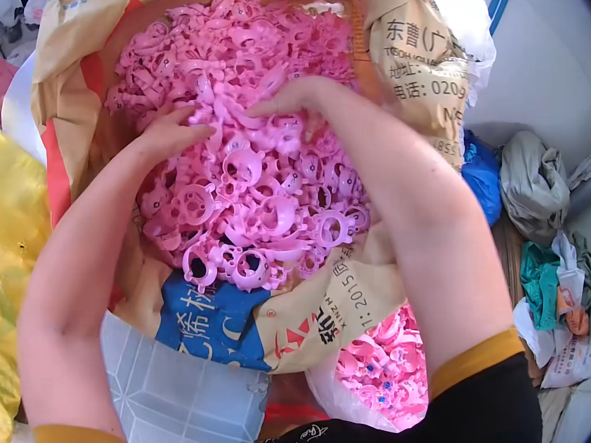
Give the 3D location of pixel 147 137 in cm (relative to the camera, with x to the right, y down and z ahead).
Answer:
(-18.1, -10.7, 26.9)

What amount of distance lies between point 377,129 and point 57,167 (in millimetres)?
349

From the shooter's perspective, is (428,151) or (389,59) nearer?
(428,151)

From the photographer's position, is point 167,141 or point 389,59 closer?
point 389,59

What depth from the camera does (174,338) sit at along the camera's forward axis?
0.247 metres

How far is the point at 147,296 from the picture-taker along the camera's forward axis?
0.248m

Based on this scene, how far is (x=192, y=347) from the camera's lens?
0.256 meters

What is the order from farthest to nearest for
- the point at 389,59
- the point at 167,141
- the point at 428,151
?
the point at 167,141 > the point at 389,59 > the point at 428,151

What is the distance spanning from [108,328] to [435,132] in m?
0.568

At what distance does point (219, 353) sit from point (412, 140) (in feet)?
1.009

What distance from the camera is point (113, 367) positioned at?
30.4 centimetres

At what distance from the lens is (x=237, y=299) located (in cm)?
34.7

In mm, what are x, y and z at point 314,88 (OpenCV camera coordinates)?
(29, -168, 295)

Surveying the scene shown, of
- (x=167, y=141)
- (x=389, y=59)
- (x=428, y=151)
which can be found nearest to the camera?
(x=428, y=151)

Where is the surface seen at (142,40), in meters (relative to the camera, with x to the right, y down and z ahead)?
(-0.307, -0.392, 0.370)

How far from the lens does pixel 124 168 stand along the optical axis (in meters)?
0.227

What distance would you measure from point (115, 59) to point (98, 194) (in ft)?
1.210

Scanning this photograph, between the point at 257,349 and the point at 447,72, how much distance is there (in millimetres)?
405

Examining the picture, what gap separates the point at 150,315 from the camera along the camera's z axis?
0.785ft

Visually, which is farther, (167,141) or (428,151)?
(167,141)

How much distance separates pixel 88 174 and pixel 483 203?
4.730 ft

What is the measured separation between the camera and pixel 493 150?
1210 millimetres

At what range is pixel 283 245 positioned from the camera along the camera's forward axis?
427mm
